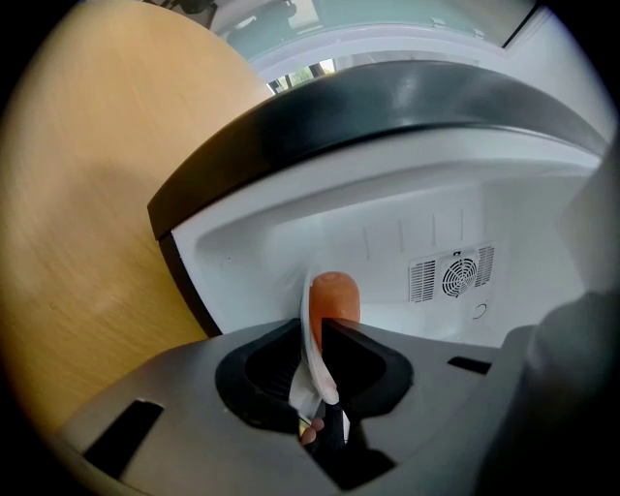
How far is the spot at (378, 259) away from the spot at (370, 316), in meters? roughly 0.13 meters
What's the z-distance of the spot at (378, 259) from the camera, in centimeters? It's about 23 centimeters away.
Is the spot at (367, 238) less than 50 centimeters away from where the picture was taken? yep
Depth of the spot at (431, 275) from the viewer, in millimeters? Around 219 millimeters.
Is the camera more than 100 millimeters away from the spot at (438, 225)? yep
